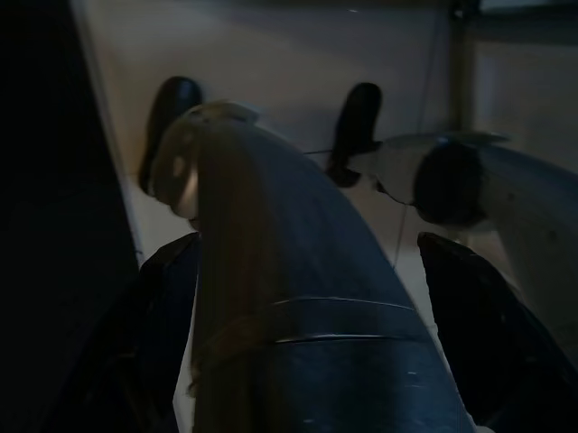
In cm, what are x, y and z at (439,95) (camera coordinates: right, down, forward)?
(25.9, -20.9, 61.6)

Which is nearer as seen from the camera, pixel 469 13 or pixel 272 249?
pixel 272 249

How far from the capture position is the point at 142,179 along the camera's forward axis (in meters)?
0.54

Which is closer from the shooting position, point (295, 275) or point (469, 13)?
point (295, 275)

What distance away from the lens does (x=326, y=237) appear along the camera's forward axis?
12.1 centimetres

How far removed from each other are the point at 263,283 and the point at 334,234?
1.20 inches

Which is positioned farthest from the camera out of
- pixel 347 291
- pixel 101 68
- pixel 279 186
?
pixel 101 68

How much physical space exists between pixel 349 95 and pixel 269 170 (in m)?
0.49

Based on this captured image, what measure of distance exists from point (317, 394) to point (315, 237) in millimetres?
50

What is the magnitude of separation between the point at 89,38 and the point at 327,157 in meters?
0.40

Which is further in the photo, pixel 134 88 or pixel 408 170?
pixel 134 88

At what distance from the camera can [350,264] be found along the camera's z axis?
115mm

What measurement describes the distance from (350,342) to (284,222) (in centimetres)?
4.7

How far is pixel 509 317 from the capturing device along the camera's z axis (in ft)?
0.23

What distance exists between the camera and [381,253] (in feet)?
0.42

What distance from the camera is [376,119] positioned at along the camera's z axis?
601 mm

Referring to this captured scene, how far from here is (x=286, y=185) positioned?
14.2 cm

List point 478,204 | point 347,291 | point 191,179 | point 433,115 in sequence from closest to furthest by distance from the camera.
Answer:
point 347,291, point 191,179, point 478,204, point 433,115

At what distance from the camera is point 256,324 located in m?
0.10

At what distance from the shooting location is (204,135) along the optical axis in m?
0.21

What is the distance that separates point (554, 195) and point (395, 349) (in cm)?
21.0

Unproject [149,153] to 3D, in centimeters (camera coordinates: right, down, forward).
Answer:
(-20.9, -9.4, 53.8)

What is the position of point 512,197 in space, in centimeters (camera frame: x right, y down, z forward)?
(16.5, -1.4, 26.3)
